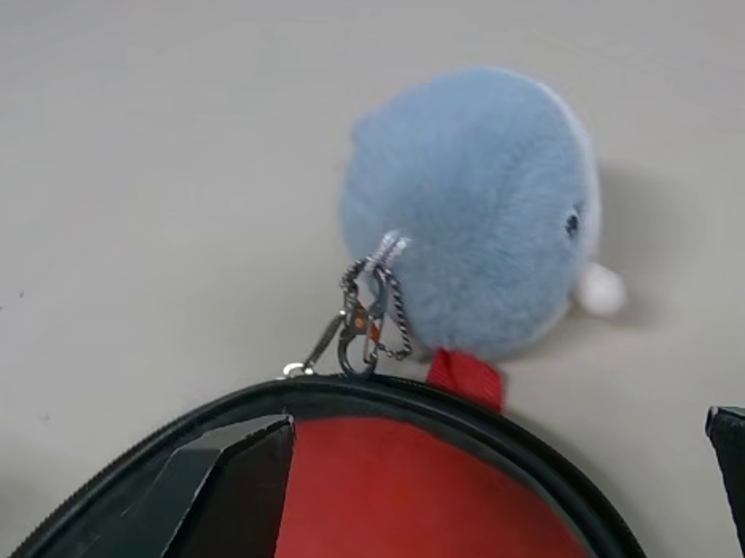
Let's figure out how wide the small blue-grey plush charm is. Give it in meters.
0.063
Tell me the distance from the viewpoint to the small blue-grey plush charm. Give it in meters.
0.169
